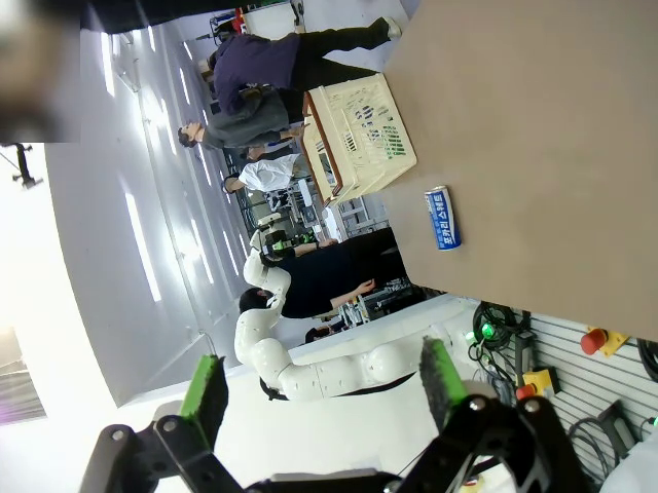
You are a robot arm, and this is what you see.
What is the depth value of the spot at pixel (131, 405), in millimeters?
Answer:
That's 1911 mm.
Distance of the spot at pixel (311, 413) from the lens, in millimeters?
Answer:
It's about 1955 mm away.
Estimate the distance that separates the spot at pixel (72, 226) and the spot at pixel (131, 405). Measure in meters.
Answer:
I get 1.217 m.
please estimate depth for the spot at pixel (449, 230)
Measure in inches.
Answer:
About 29.9 in from the camera.
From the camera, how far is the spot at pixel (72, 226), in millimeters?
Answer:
Its depth is about 2029 mm.
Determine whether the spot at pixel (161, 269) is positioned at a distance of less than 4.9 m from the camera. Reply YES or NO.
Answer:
YES
